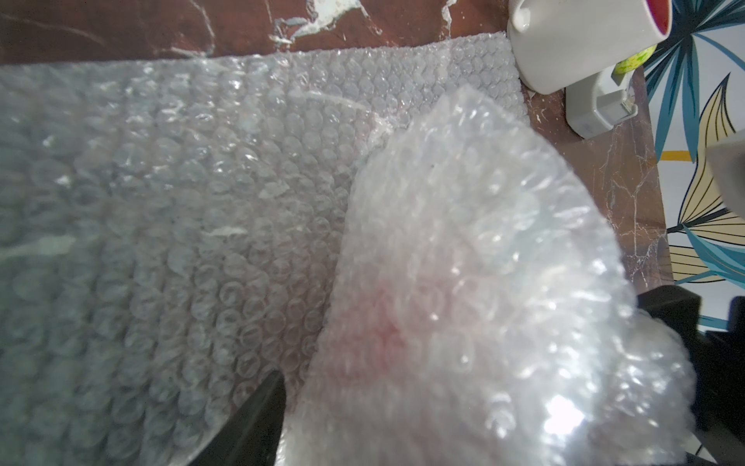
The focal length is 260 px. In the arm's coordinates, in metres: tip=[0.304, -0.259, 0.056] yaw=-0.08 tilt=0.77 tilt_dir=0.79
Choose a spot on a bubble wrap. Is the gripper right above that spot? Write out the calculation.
Bubble wrap: at (177, 172)
Going straight down, the gripper lands at: (328, 347)
Error right in the picture ≈ -0.065 m
Error up in the picture ≈ 0.073 m
Picture right, in the arm's axes = (cos(yaw), sin(yaw)) = (cos(-0.08), sin(-0.08)) = (0.997, -0.080)
Picture up, in the arm's axes = (-sin(yaw), cos(yaw)) = (0.080, 0.997)
Move = error right · picture right + error up · picture up = -0.065 · (0.997, -0.080) + 0.073 · (0.080, 0.997) = (-0.059, 0.078) m
Target = tip + move = (0.304, -0.259) + (-0.059, 0.078) = (0.245, -0.181) m
Distance to move = √((-0.059)² + 0.078²) = 0.098 m
Lined up (within 0.02 m)? 0.098 ≥ 0.02, so no
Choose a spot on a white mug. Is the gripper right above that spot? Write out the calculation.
White mug: at (572, 37)
Going straight down, the gripper lands at: (328, 347)
Error right in the picture ≈ 0.167 m
Error up in the picture ≈ 0.192 m
Picture right, in the arm's axes = (cos(yaw), sin(yaw)) = (cos(-0.08), sin(-0.08)) = (0.997, -0.080)
Picture up, in the arm's axes = (-sin(yaw), cos(yaw)) = (0.080, 0.997)
Move = error right · picture right + error up · picture up = 0.167 · (0.997, -0.080) + 0.192 · (0.080, 0.997) = (0.182, 0.178) m
Target = tip + move = (0.304, -0.259) + (0.182, 0.178) = (0.486, -0.081) m
Distance to move = √(0.182² + 0.178²) = 0.255 m
Lined up (within 0.02 m)? 0.255 ≥ 0.02, so no
